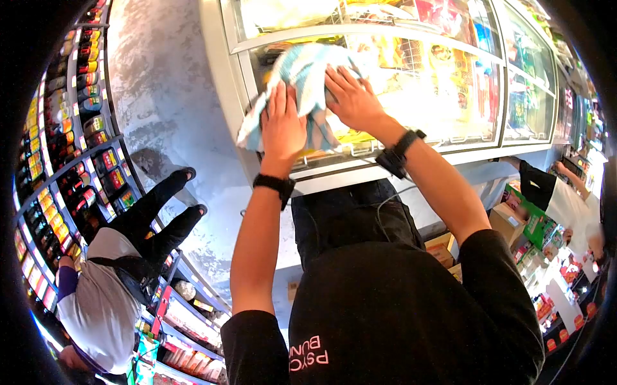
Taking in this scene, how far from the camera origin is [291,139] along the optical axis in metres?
0.345

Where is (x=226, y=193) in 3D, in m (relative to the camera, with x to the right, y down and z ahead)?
(-0.672, -0.097, 1.401)

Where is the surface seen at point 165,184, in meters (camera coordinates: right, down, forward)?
(-0.857, -0.127, 0.891)

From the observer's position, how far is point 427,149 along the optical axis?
274 mm

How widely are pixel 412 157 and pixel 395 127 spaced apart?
0.199 feet

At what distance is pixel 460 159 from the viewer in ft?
2.218

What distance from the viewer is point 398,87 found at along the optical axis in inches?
23.31

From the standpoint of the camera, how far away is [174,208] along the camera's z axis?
132.3 centimetres

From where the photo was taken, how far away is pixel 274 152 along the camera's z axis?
0.337 metres

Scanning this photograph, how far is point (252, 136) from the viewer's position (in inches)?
15.43

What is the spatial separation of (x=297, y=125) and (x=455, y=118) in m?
0.638

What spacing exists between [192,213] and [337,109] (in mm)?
1274

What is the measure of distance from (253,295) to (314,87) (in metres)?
0.380

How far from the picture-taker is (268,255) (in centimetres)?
28.9

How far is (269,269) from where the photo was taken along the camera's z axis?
0.290 m

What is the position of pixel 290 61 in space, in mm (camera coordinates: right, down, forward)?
(-48, -281, 305)
